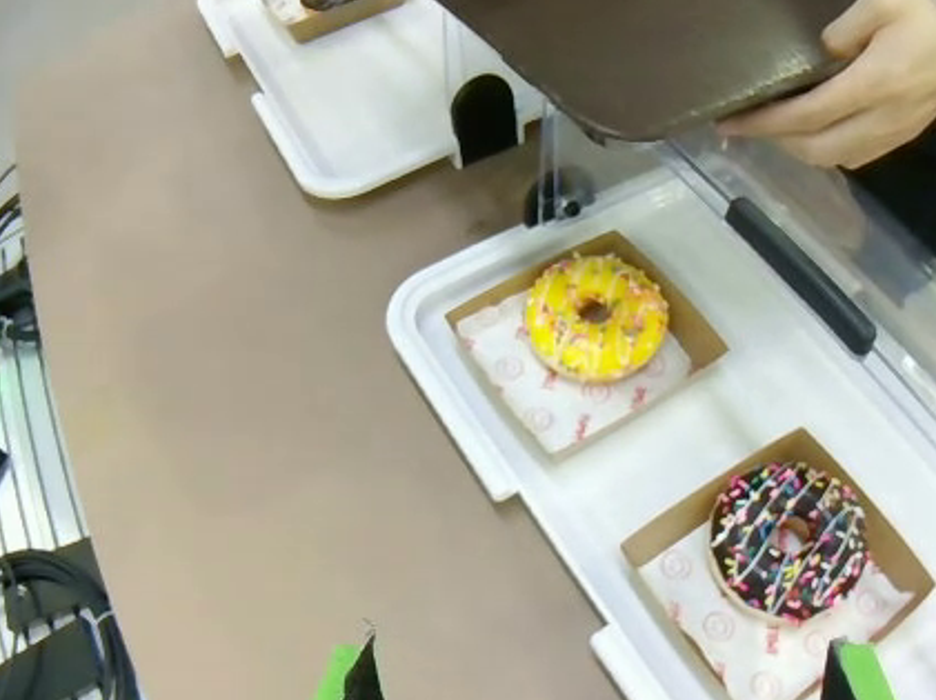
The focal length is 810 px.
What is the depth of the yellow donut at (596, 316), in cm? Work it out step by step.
Physical span ≈ 9.2 cm
Edges: (525, 318), (665, 318)
Span in pixels = 665 - 525 = 140 px
Depth = focal length * physical span / span in pixels = 810 * 9.2 / 140 = 53.2 cm
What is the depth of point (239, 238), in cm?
59.8
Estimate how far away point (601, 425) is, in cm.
51.4
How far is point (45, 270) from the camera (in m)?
0.587
